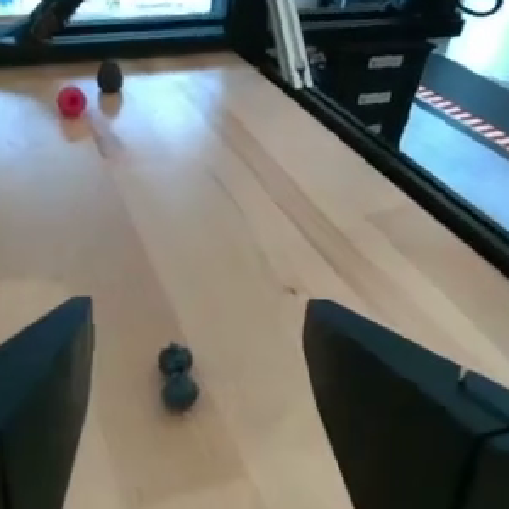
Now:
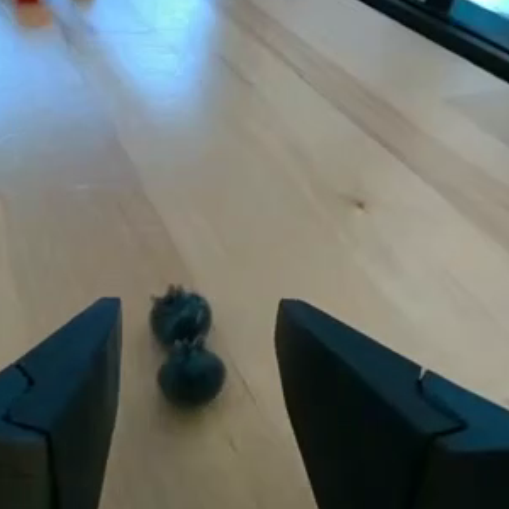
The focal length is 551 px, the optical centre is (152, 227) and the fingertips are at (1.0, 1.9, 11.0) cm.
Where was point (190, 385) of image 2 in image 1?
[179, 399]
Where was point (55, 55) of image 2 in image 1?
[92, 165]
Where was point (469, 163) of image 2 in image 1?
[372, 266]
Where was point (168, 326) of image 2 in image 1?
[168, 365]
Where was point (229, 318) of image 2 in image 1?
[206, 363]
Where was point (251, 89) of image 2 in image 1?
[230, 197]
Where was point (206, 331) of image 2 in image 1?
[189, 369]
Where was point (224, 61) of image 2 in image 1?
[213, 175]
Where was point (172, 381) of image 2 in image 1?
[169, 396]
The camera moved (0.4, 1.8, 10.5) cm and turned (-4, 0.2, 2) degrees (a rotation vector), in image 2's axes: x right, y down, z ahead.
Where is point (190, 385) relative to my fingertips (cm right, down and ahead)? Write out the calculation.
In image 1: (179, 399)
Lens distortion: small, but the parallax is too slight for a reliable depth
Depth by eye ≈ 12.1 cm
Right of the camera = (x − centre x) × depth ÷ focal length = (190 − 152) × 12.1 ÷ 551 = 0.8 cm
Down from the camera = (y − centre y) × depth ÷ focal length = (385 − 227) × 12.1 ÷ 551 = 3.5 cm
From the fingertips = (right, down, depth) − fingertips = (0.8, 3.5, 12.1) − (1.0, 1.9, 11.0) = (-0.2, 1.6, 1.1) cm
Is that point where the fingertips would close? no
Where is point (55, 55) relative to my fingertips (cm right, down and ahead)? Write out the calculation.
In image 1: (92, 165)
Lens distortion: small
Corrected for the turn = (92, 165) rotated by (4, -0.2, -2) degrees = (87, 128)
Parallax in y = 128 − 55 = 73 px
Pixels from centre = 128 − 227 = -99 px
Depth = (focal length × move down − pixels from centre × move ahead) ÷ parallax = (551 × 1.8 − (-99) × 10.5) ÷ 73 = (991.8 − (-1039.5)) ÷ 73 = 2031.3 ÷ 73 = 27.8 cm
Right of the camera = (x − centre x) × depth ÷ focal length = (55 − 152) × 27.8 ÷ 551 = -4.9 cm
Down from the camera = (y − centre y) × depth ÷ focal length = (55 − 227) × 27.8 ÷ 551 = -8.7 cm
From the fingertips = (right, down, depth) − fingertips = (-4.9, -8.7, 27.8) − (1.0, 1.9, 11.0) = (-5.9, -10.6, 16.8) cm
Is that point where the fingertips would close? no
